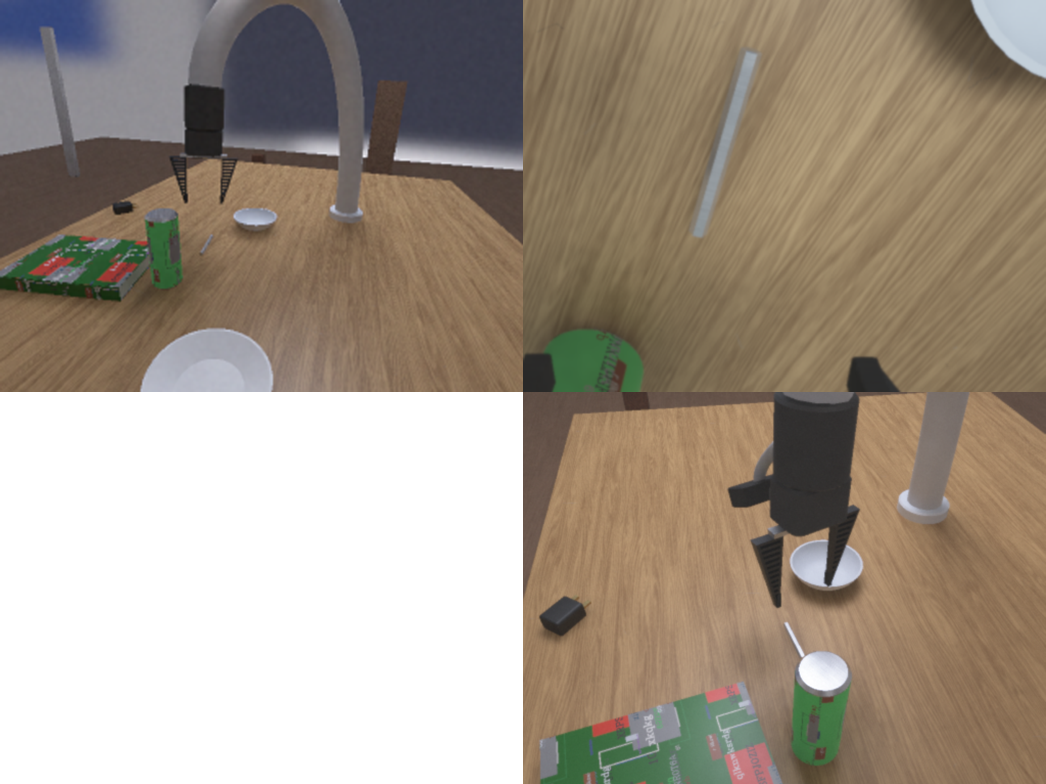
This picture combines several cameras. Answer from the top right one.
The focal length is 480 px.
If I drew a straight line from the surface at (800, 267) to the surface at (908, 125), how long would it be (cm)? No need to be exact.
About 8 cm, straight-line.
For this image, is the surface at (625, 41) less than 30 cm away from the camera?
Yes.
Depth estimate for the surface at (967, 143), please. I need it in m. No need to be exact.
Estimated at 0.21 m.
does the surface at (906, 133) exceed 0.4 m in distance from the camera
No.
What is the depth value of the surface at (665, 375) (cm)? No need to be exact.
Its depth is about 26 cm.
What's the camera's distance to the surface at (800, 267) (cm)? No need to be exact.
About 23 cm from the camera.
